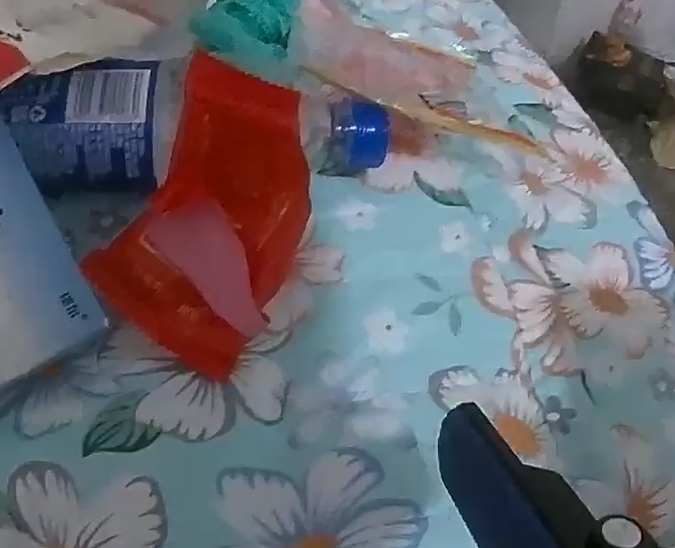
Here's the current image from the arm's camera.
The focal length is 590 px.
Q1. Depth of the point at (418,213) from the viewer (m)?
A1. ~0.292 m

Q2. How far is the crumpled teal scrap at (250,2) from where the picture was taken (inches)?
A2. ~13.1 in

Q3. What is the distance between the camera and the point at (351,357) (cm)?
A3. ~23.4 cm

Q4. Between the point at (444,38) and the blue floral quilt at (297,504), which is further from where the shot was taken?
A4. the point at (444,38)

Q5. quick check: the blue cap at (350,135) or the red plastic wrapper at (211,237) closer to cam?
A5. the red plastic wrapper

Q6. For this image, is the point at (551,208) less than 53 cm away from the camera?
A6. yes

